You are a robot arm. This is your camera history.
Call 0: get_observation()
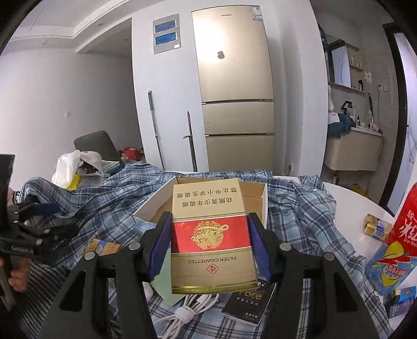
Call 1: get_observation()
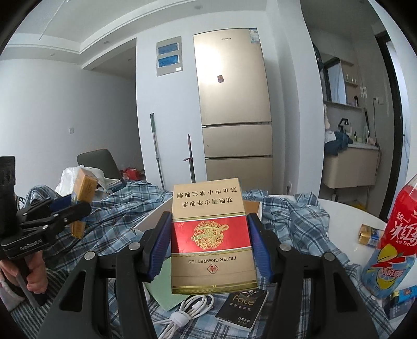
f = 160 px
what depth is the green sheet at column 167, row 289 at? 0.178 m.
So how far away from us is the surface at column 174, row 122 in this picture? 1.696 m.
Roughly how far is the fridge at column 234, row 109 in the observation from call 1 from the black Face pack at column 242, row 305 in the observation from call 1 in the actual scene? 1.131 m.
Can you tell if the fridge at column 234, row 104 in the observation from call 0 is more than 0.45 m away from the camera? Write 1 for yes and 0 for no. 1
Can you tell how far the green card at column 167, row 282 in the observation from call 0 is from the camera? 0.176 m.
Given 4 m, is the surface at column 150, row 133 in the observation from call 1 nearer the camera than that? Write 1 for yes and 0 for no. 1
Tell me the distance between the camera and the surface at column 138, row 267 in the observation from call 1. 0.062 m.
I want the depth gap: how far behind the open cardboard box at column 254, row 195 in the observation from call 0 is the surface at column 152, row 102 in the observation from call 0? 1.244 m.
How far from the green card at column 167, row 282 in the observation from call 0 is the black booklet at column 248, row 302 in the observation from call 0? 0.109 m.
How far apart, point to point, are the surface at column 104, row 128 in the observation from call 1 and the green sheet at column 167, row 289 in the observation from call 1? 3.218 m.
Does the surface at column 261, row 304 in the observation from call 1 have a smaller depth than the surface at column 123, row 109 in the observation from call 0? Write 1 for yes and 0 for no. 1
